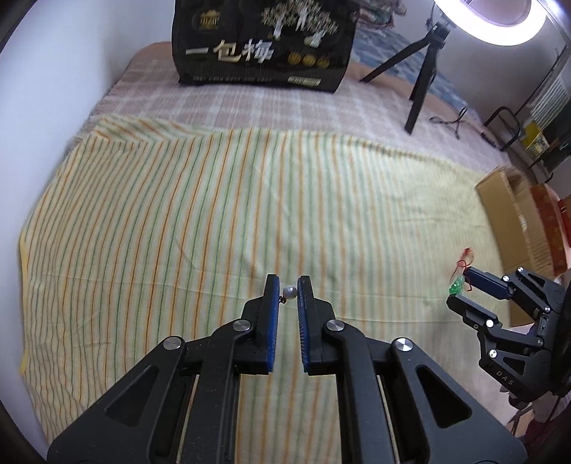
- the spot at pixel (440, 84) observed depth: 53cm
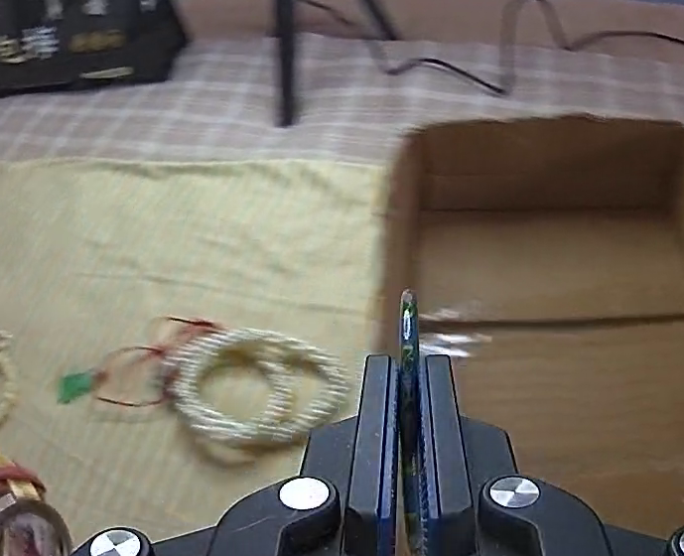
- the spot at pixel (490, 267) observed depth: 32cm
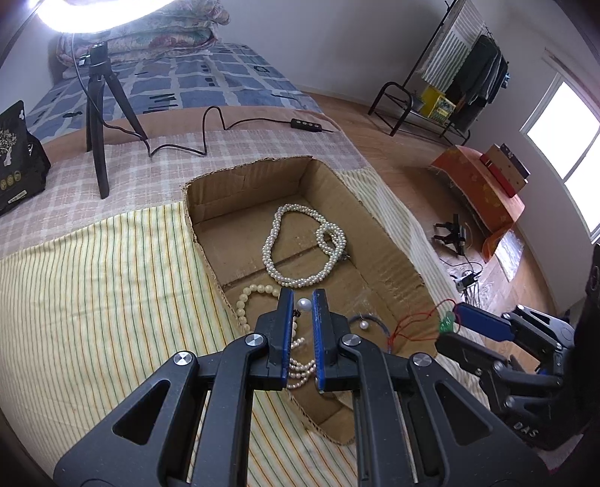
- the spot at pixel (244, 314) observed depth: 20cm
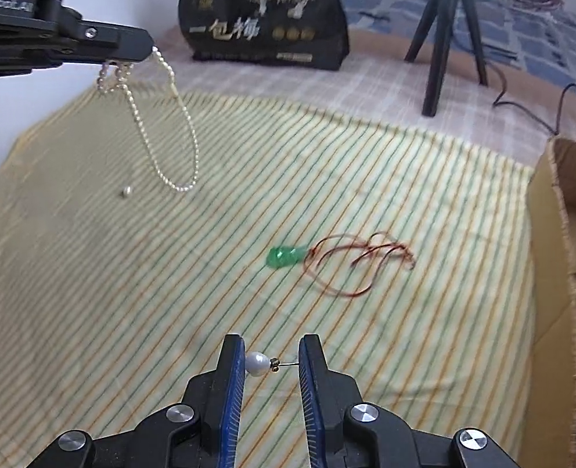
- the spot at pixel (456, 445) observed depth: 6cm
